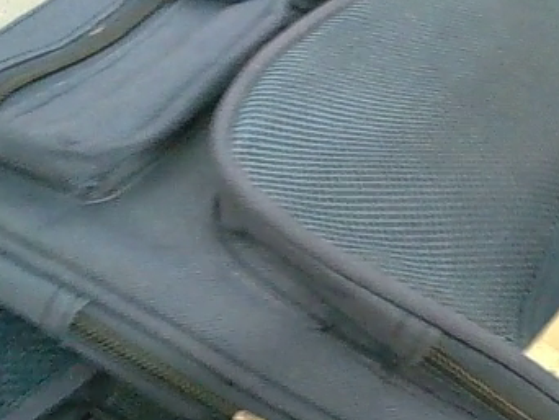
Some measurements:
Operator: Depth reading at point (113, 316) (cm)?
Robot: 15.8 cm
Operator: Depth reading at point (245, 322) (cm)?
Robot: 15.9 cm
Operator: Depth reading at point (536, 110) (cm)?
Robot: 21.6 cm
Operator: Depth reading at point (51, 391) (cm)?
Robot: 17.0 cm
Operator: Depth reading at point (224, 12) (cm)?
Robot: 21.1 cm
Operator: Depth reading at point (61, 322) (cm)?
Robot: 15.8 cm
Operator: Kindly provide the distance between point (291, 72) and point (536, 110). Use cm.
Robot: 9.2 cm
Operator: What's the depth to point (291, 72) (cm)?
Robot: 18.4 cm
